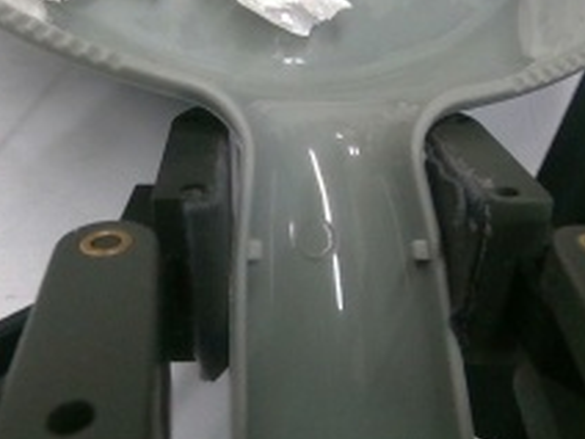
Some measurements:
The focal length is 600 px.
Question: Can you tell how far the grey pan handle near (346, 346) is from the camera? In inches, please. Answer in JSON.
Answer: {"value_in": 3.3}

